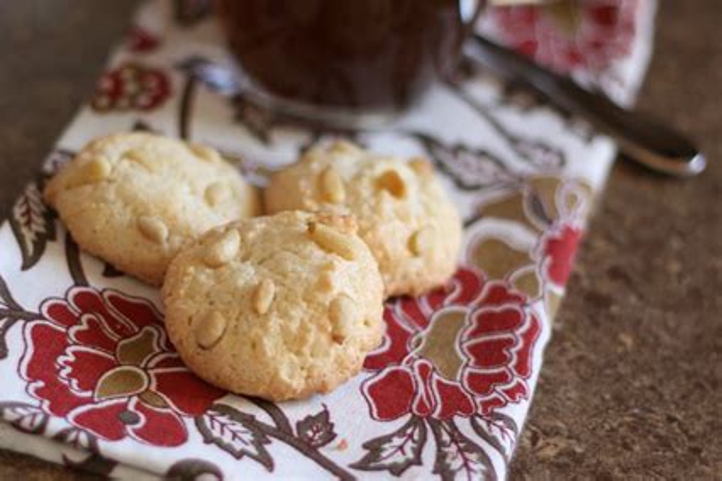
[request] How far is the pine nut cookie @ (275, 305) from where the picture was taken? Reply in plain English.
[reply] It's about 15.6 inches away.
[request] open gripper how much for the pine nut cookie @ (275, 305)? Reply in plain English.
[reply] I'd estimate 2.1 inches.
